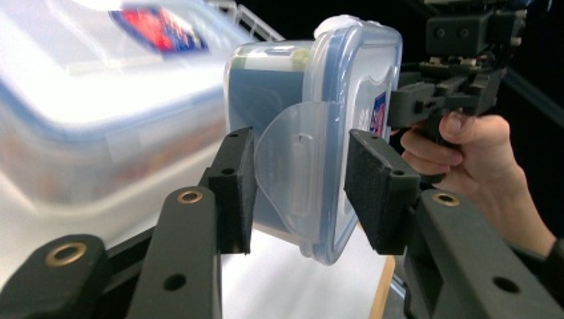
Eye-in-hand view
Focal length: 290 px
The distance between the lens and point (357, 254) is 55 centimetres.
The distance between the lens and point (325, 283) is 47 centimetres.
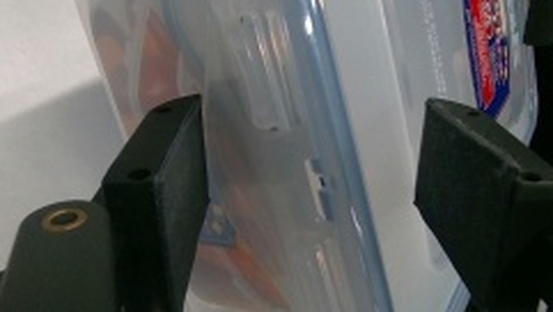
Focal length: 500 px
The distance between the lens and point (223, 147) is 12 centimetres.
The distance between the lens and point (170, 127) is 10 centimetres.
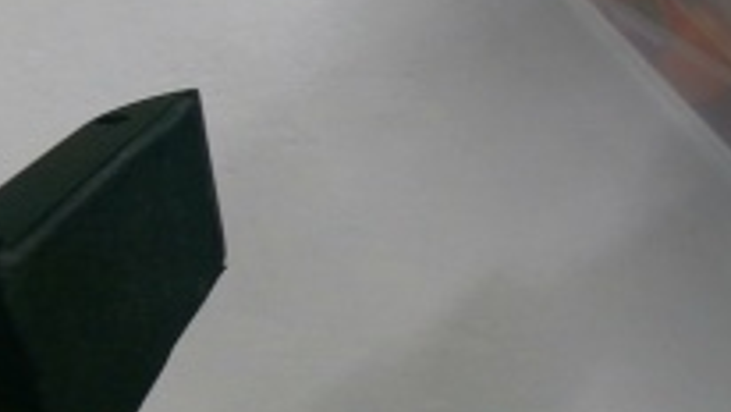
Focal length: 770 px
The distance between the lens and point (541, 271) is 15 centimetres.
The distance between the lens and point (15, 385) is 7 centimetres.
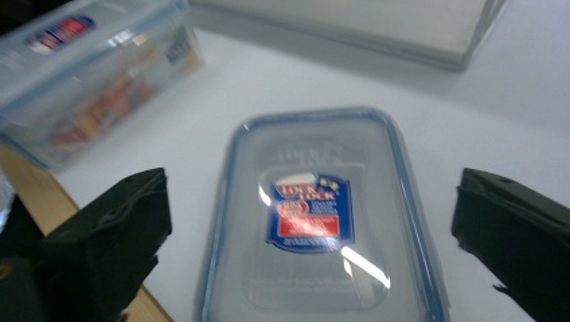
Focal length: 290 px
The distance between the lens and point (508, 93) is 23 centimetres.
The distance between the lens and point (371, 32) is 27 centimetres.
